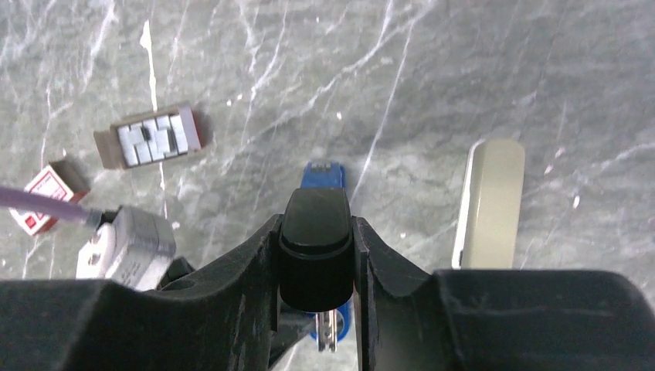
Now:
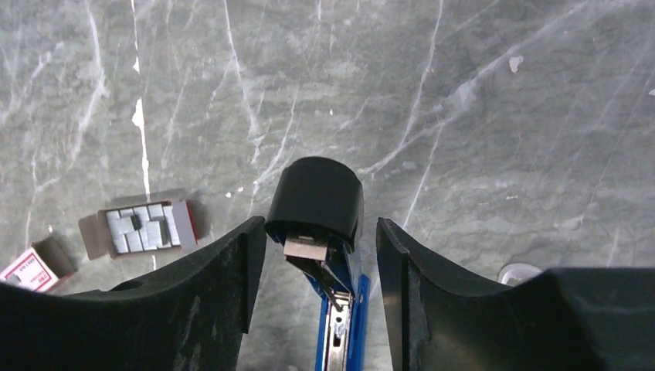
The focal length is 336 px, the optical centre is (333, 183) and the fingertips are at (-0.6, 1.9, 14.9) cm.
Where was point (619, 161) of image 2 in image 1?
[562, 42]
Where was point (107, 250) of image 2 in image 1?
[119, 164]
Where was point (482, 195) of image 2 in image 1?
[450, 81]
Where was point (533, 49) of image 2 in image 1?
out of view
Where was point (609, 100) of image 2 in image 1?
out of view
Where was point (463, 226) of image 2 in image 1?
[435, 111]
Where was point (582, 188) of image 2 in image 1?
[533, 68]
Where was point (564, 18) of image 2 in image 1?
out of view
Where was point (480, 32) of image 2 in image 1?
out of view
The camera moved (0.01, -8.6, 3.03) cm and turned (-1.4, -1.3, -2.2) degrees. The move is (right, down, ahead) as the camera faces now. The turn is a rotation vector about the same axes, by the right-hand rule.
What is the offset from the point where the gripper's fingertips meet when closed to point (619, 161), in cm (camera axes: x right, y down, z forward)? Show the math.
In image 1: (562, 42)
Lens distortion: small
Without the rotation = (562, 42) rotated by (1.4, 1.3, 2.2) degrees = (581, 39)
Parallax in y = 39 − 161 = -122 px
Pixels from centre = 39 − 183 = -144 px
Depth = (focal length × move down − pixels from centre × move ahead) ÷ parallax = (336 × (-8.6) − (-144) × 3.03) ÷ (-122) = (-2889.6 − (-436.32)) ÷ (-122) = -2453.28 ÷ (-122) = 20.1 cm
Right of the camera ≈ 17.4 cm
Down from the camera ≈ -1.3 cm
Offset = (right, down, depth) − fingertips = (17.4, -1.3, 20.1) − (-0.6, 1.9, 14.9) = (18.0, -3.2, 5.2) cm
Would the fingertips close on that exact spot? no
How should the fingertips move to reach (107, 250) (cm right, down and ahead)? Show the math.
In image 1: (119, 164)
Lens distortion: small
Without the rotation = (119, 164) rotated by (1.4, 1.3, 2.2) degrees = (130, 148)
Parallax in y = 148 − 250 = -102 px
Pixels from centre = 148 − 183 = -35 px
Depth = (focal length × move down − pixels from centre × move ahead) ÷ parallax = (336 × (-8.6) − (-35) × 3.03) ÷ (-102) = (-2889.6 − (-106.05)) ÷ (-102) = -2783.55 ÷ (-102) = 27.3 cm
Right of the camera ≈ -18.6 cm
Down from the camera ≈ 5.4 cm
Offset = (right, down, depth) − fingertips = (-18.6, 5.4, 27.3) − (-0.6, 1.9, 14.9) = (-18.0, 3.5, 12.4) cm
Would the fingertips close on that exact spot? no
